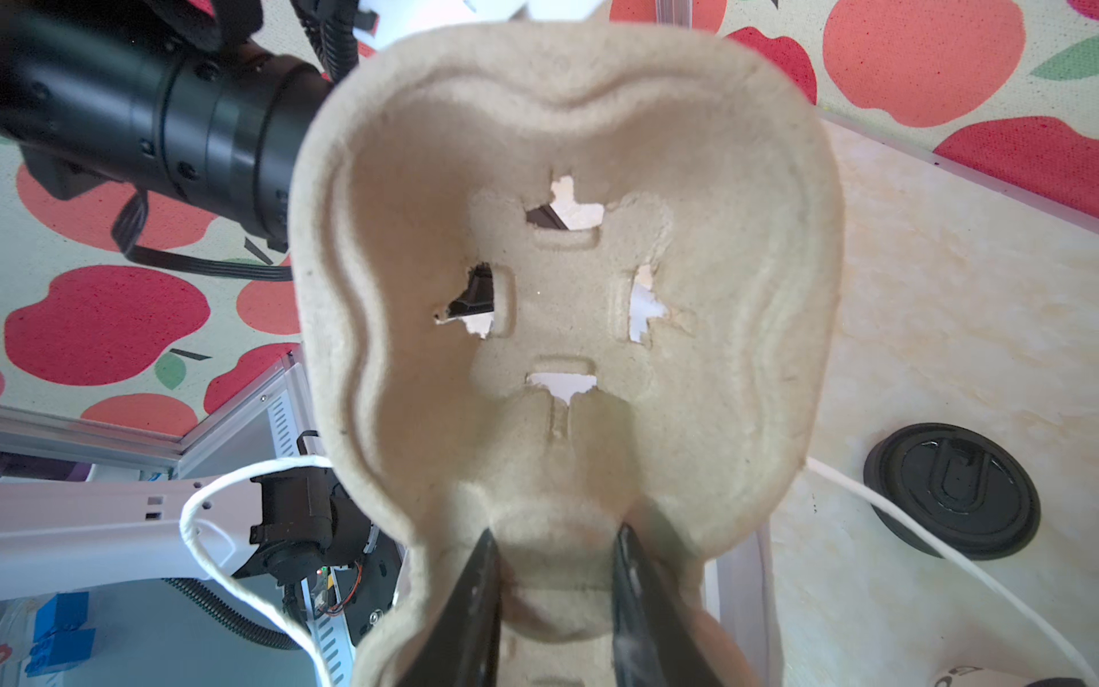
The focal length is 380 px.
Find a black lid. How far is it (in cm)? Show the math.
Location: (936, 468)
Endpoints: (926, 528), (991, 440)
Span in the image = sqrt((991 - 926)**2 + (528 - 440)**2) = 109 px
True span ~ 7.6 cm
Depth = focal length * true span / span in the image = 380 * 7.6 / 109 = 26.5 cm
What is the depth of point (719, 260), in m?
0.09
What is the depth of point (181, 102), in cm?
11.8
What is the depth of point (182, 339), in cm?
51.5
